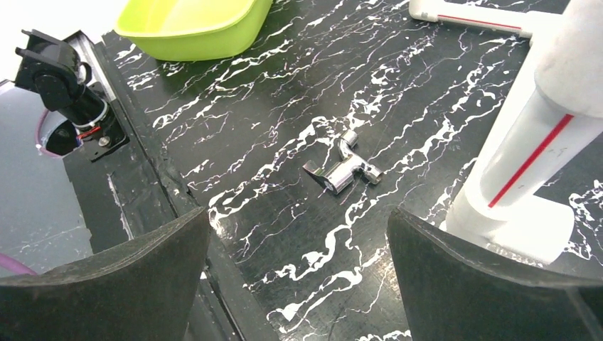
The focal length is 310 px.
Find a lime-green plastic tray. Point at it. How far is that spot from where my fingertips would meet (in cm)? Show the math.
Where the fingertips would meet: pixel (298, 213), depth ≈ 14.9 cm
Lime-green plastic tray: pixel (160, 23), depth ≈ 65.2 cm
Ahead = object depth − fingertip depth = 65.2 − 14.9 = 50.3 cm
Right of the fingertips ≈ -30.0 cm
Down from the fingertips ≈ -34.1 cm
Total distance = √(ahead² + right² + down²) = √(50.3² + (-30.0)² + (-34.1)²) = 67.8 cm
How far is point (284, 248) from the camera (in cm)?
36.6
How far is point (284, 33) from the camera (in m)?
0.567
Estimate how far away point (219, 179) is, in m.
0.435
